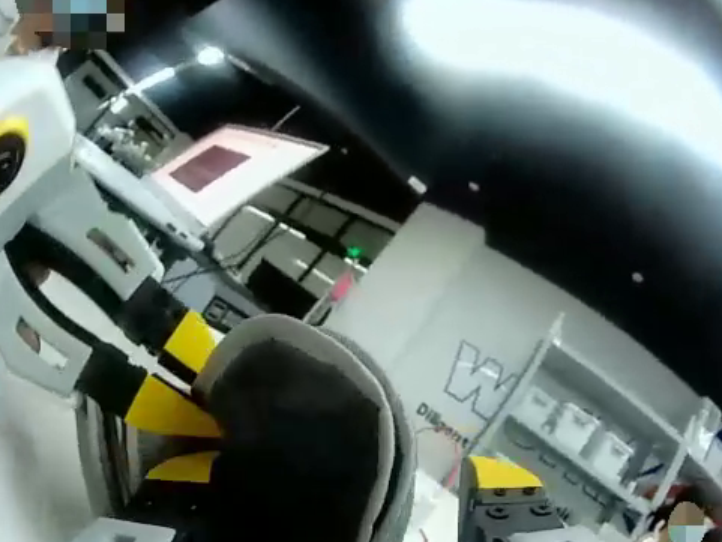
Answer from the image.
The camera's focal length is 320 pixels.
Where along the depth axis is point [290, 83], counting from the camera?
1.5 ft
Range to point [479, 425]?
7.3 ft
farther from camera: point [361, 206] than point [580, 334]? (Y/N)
Y
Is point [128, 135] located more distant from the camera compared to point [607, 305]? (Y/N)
Y
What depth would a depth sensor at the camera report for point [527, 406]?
5.9 ft
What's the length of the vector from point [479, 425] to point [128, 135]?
15.5 ft
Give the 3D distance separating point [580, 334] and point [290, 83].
9.5 ft
